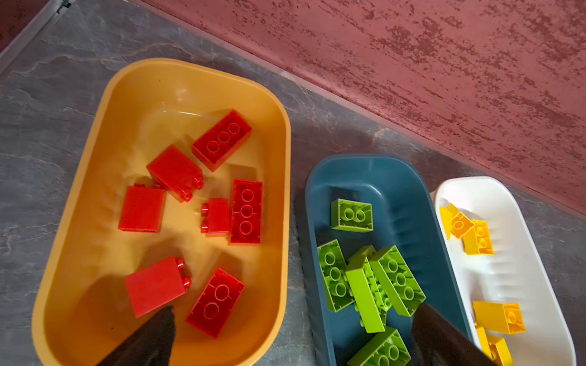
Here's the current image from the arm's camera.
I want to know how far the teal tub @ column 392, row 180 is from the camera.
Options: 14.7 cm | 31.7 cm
31.7 cm
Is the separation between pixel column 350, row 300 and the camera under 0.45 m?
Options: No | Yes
Yes
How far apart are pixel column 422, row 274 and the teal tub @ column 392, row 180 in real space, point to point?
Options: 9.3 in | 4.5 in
4.5 in
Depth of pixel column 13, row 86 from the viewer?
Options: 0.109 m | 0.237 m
0.237 m
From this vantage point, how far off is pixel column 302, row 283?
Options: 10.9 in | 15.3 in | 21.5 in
10.9 in
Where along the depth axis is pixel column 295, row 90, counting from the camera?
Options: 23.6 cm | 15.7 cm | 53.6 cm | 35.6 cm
35.6 cm
